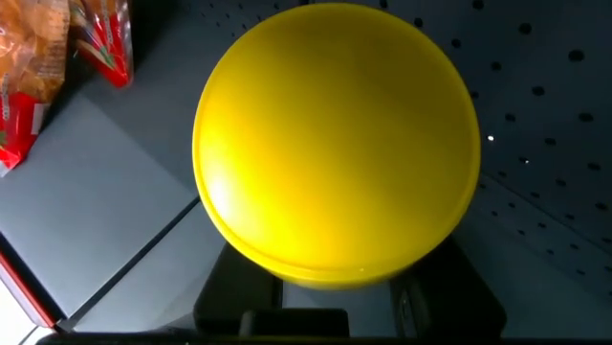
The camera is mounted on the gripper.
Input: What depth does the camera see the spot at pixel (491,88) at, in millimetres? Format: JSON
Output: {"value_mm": 197}
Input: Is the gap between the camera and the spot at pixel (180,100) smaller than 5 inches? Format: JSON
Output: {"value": false}
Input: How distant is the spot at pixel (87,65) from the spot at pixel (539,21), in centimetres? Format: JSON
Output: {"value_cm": 41.8}
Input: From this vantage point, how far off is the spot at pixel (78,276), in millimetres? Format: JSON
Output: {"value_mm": 259}
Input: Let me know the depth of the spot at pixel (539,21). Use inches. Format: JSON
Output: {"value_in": 6.1}
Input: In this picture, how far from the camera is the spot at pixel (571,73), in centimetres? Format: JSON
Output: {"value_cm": 16.2}
